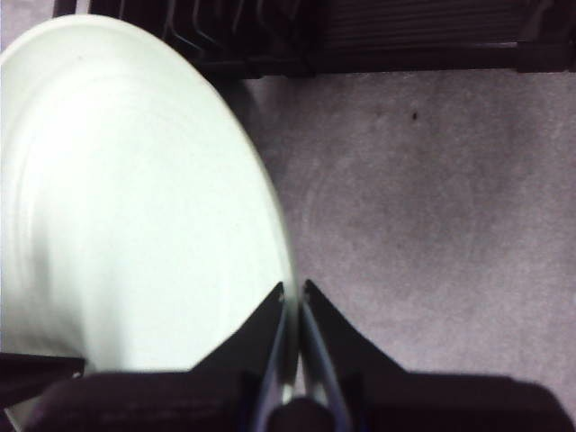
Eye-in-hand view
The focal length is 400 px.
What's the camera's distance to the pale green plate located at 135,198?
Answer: Approximately 0.172 meters.
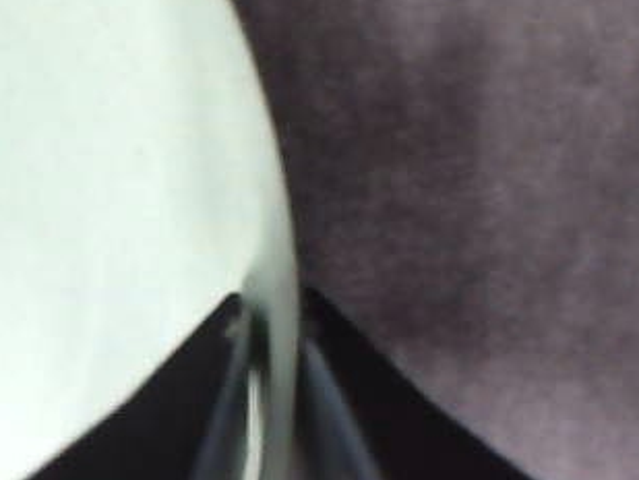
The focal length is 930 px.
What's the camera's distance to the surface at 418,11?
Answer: Approximately 0.130 meters.
